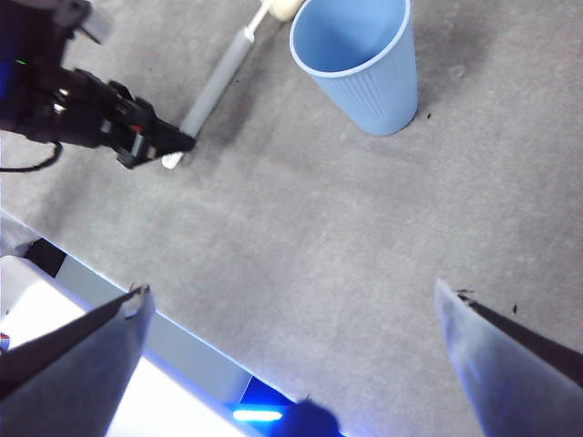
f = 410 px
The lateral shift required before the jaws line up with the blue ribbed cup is 1.7 inches to the right.
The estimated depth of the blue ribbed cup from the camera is 12.9 inches.
